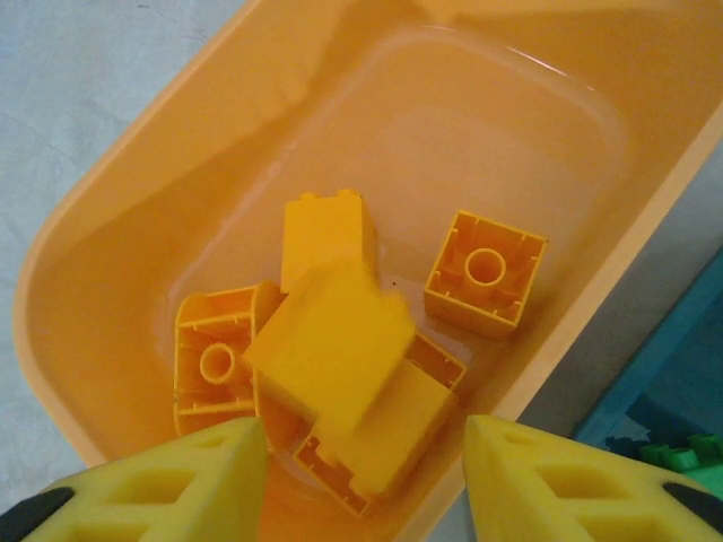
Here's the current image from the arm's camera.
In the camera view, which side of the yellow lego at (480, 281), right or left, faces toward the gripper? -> left
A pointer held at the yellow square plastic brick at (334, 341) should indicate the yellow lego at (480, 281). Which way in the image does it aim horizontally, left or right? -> right
